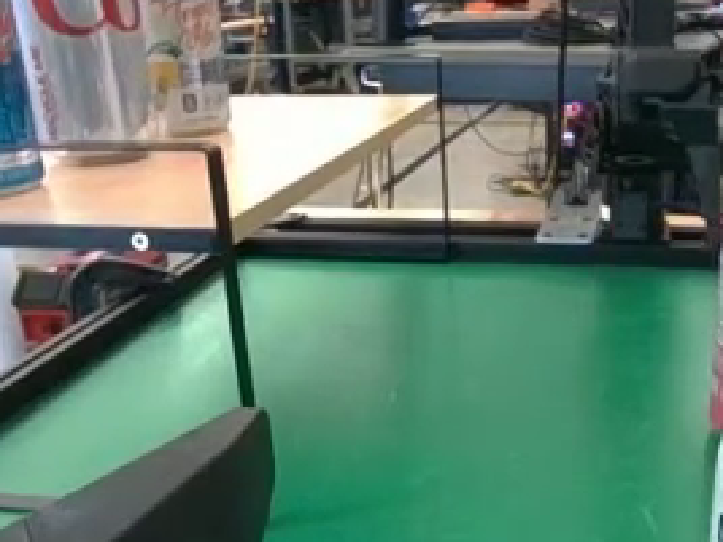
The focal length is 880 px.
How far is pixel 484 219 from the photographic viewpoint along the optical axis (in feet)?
2.656

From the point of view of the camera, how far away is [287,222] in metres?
0.858

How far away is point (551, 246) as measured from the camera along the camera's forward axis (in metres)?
0.736

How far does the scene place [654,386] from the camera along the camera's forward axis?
0.504 metres

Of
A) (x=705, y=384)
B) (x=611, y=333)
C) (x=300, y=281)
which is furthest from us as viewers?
(x=300, y=281)

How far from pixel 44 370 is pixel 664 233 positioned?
0.490m

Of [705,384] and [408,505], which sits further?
[705,384]

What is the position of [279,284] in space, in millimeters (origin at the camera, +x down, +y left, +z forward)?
(11, 64, 735)

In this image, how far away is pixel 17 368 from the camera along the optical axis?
0.574 m

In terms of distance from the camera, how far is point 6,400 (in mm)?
547

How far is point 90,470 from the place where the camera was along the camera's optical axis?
0.475 metres

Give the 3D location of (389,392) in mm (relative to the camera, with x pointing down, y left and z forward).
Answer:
(74, -19, 535)

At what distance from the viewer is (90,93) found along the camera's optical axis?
0.502m

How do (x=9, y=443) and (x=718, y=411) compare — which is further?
(x=9, y=443)

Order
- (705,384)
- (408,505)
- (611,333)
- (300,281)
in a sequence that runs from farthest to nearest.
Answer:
(300,281), (611,333), (705,384), (408,505)

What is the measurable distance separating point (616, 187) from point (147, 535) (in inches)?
27.50

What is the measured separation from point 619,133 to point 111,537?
68.9cm

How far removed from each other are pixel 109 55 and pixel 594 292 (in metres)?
0.375

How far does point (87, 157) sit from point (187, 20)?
0.338 ft

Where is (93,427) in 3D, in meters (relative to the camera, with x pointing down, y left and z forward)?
(0.089, 0.150, 0.521)

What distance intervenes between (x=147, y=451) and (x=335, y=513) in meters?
0.126

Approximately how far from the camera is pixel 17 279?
265.8cm

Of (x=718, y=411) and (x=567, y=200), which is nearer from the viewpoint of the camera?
(x=718, y=411)
